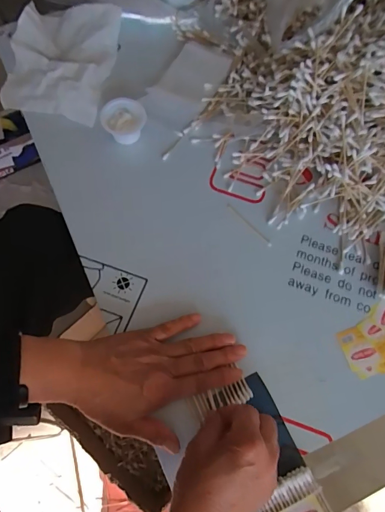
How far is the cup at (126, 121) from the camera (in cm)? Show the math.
Edges: (99, 118), (147, 118)
Actual span ≈ 5.9 cm
Apparent span = 147 - 99 = 48 px
Focal length ≈ 370 px
Distance from the camera = focal length · actual span / apparent span = 370 · 5.9 / 48 = 45.5 cm
